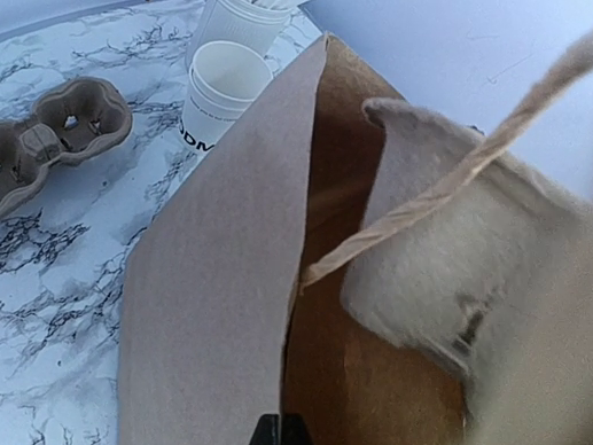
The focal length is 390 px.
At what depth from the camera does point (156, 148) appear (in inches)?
17.38

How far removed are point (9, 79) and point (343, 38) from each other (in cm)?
64.2

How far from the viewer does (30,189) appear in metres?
0.308

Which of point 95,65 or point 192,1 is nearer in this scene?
point 95,65

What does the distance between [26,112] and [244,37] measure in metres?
0.285

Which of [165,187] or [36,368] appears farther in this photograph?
[165,187]

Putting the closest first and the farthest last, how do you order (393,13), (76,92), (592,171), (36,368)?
1. (36,368)
2. (76,92)
3. (592,171)
4. (393,13)

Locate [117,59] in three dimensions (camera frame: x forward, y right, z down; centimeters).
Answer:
(46.5, -24.6, -22.8)

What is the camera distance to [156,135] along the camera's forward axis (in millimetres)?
448

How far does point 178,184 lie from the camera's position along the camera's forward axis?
1.435 feet

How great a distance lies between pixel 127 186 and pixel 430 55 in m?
0.575

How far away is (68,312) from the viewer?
1.065ft

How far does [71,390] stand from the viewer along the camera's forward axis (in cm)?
29.7

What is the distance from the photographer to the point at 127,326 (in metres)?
0.316

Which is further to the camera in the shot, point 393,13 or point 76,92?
point 393,13

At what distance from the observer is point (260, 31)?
0.436 m

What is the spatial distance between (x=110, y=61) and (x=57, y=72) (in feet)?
0.250

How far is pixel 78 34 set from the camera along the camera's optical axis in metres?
0.450

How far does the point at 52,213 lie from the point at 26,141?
0.081 metres

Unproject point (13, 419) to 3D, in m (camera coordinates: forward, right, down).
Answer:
(0.258, -0.259, 0.182)

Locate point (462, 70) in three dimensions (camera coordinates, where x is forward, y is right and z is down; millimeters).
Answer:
(625, 304, -275)

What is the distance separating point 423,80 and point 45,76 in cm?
64.2

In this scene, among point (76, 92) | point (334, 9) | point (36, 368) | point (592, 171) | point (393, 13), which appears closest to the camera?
point (36, 368)
